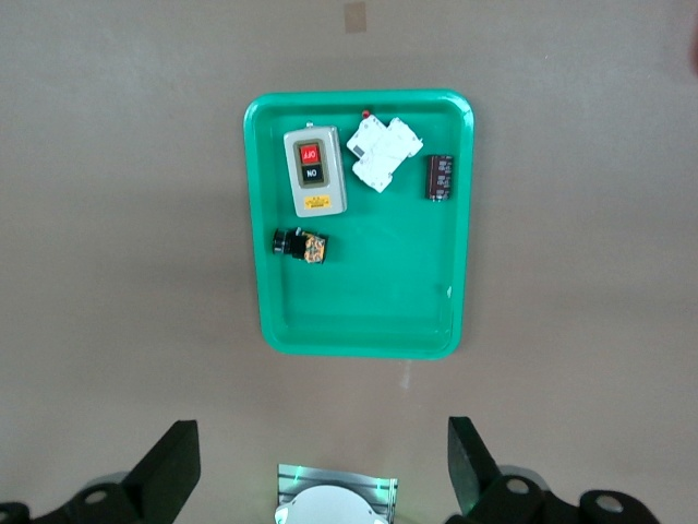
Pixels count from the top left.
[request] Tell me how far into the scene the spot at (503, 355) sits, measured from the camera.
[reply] 57.6 centimetres
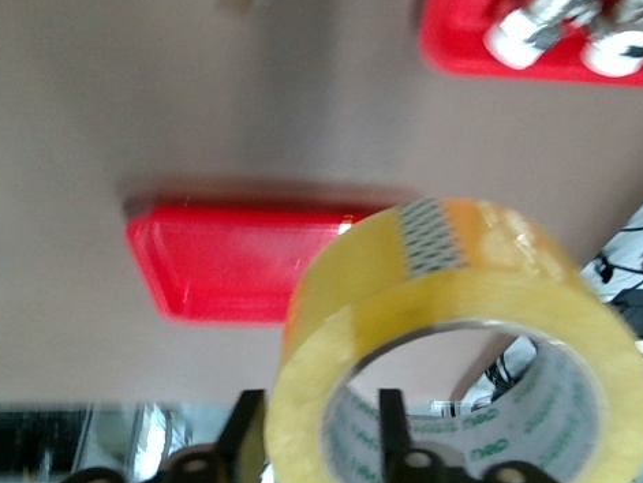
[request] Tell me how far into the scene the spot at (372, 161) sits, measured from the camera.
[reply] 53.5 centimetres
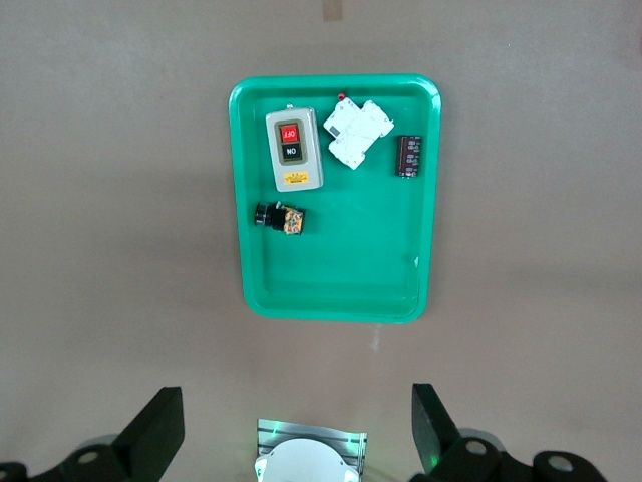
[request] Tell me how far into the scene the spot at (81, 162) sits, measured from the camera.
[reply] 56.3 centimetres
